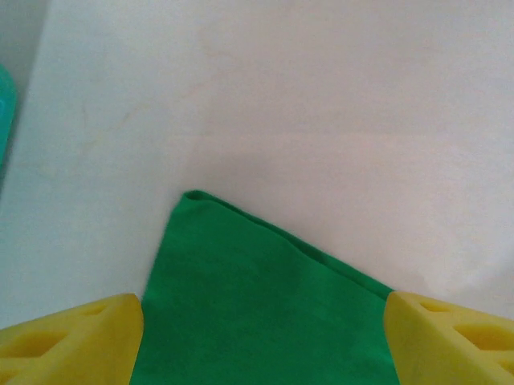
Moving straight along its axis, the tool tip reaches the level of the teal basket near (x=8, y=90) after 2 inches.
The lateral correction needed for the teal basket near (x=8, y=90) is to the left.
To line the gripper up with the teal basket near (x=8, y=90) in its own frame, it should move 4 inches left and 2 inches up.
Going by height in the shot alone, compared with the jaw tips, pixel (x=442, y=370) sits lower.
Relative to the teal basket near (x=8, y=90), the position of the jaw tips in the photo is lower.
